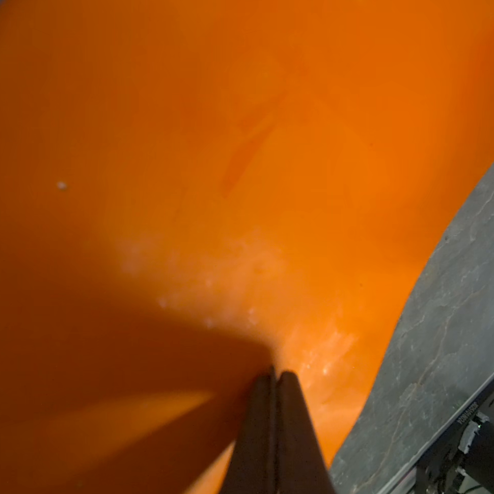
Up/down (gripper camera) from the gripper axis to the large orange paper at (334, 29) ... Up.
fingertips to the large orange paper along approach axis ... 2.1 centimeters.
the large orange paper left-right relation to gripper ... Right.
